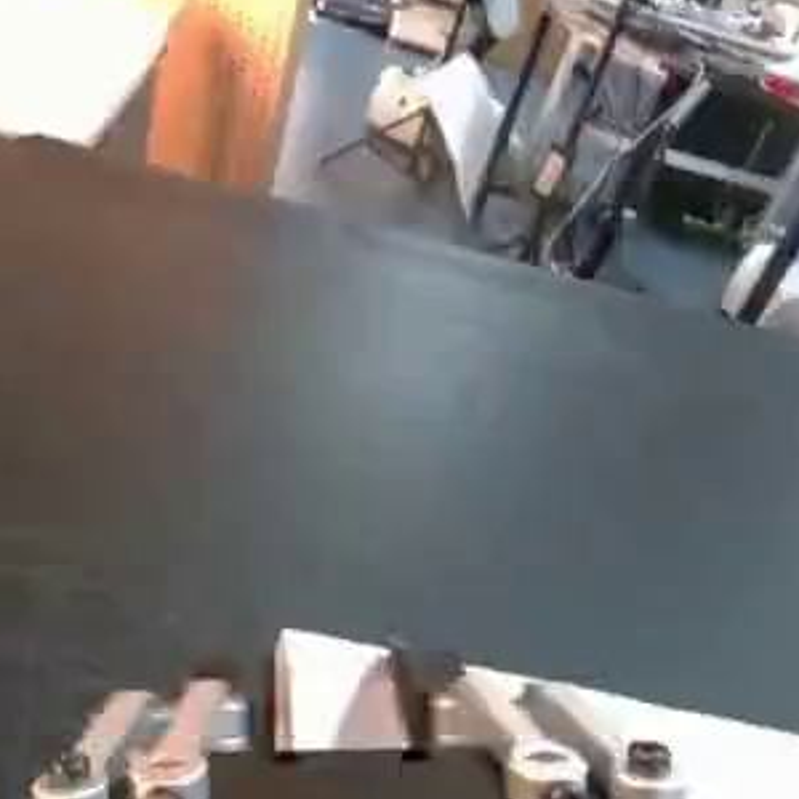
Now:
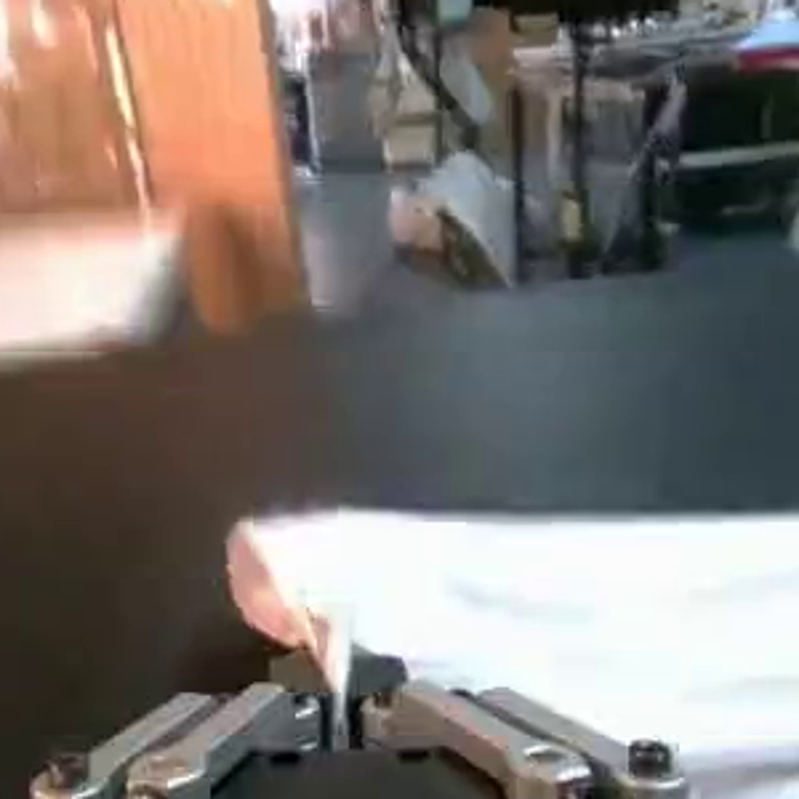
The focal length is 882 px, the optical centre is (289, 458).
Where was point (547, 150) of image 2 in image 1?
[549, 90]
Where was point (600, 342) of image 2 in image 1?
[578, 355]
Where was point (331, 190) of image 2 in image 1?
[326, 40]
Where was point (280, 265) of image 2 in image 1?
[259, 111]
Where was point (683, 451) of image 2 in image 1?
[633, 525]
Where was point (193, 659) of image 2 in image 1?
[22, 614]
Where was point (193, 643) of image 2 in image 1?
[28, 589]
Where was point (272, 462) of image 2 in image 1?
[190, 370]
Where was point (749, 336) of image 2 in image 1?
[725, 408]
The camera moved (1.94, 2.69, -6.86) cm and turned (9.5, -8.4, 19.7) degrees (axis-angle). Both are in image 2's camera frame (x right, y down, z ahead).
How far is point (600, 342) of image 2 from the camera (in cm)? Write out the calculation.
Same point in image 1: (578, 355)
Lens distortion: small
Without the rotation = (578, 355) rotated by (-9.5, 8.4, -19.7) degrees = (691, 379)
Parallax in x = 691 - 600 = 91 px
Pixels from centre = 691 - 289 = 402 px
Depth = (focal length * move right - pixels from centre * move ahead) / parallax = (882 * 1.94 - 402 * (-6.86)) / 91 = (1711.08 - (-2757.72)) / 91 = 4468.8 / 91 = 49.1 cm
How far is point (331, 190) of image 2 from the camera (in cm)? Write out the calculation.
Same point in image 1: (326, 40)
Lens distortion: small
Without the rotation = (326, 40) rotated by (-9.5, 8.4, -19.7) degrees = (336, 193)
Parallax in x = 336 - 331 = 5 px, too small to triangulate
Depth ~ 562.7 cm
